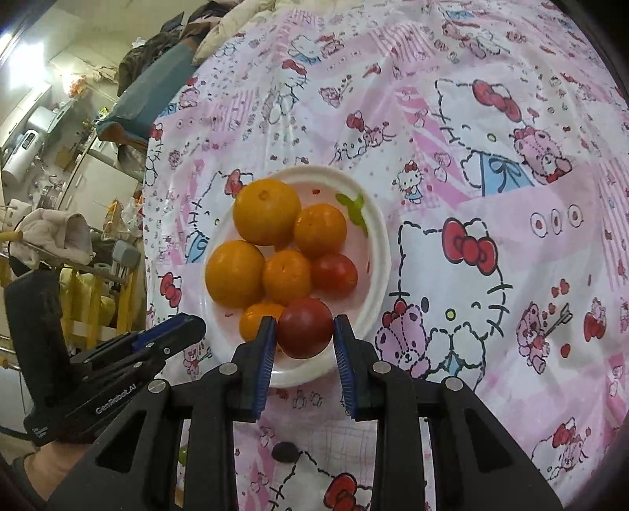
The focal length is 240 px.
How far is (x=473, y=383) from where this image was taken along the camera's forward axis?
0.112m

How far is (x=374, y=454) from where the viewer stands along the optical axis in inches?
5.03

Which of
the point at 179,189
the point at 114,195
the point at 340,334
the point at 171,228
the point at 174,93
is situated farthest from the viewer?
the point at 114,195

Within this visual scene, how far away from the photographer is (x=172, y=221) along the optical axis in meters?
0.312

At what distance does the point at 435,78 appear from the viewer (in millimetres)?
173

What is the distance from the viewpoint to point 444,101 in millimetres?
162

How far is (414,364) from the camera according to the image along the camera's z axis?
0.137 metres

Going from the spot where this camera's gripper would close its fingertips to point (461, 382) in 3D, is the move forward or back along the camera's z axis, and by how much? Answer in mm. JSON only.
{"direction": "back", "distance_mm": 68}

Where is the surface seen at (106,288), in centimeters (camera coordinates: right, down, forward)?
(-167.7, 22.9, 153.6)

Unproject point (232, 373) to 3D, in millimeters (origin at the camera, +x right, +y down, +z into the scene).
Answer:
(-24, 37, 72)

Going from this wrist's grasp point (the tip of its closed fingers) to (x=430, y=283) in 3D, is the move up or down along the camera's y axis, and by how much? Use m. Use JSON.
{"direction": "up", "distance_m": 0.022}

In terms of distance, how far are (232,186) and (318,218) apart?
160 mm

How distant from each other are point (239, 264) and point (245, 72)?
0.431m

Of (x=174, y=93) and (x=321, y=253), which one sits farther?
(x=174, y=93)

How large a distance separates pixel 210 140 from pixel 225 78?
0.191 metres

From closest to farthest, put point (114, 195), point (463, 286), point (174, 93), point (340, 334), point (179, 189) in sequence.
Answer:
point (340, 334) → point (463, 286) → point (179, 189) → point (174, 93) → point (114, 195)

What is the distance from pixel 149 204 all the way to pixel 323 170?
1.232 ft

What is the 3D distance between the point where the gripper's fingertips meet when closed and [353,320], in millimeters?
47

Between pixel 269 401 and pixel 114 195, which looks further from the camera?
pixel 114 195

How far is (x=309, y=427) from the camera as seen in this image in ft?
0.532

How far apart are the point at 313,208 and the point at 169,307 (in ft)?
0.712

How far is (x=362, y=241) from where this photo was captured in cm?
18.0

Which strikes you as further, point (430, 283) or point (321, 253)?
point (321, 253)

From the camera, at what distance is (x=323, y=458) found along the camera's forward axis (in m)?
0.147

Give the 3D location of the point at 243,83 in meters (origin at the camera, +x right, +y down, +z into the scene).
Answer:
(-0.117, -0.338, 0.361)

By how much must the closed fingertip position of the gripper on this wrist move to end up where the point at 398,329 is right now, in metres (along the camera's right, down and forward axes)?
(0.061, 0.009, 0.019)

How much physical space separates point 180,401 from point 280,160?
25.1 centimetres
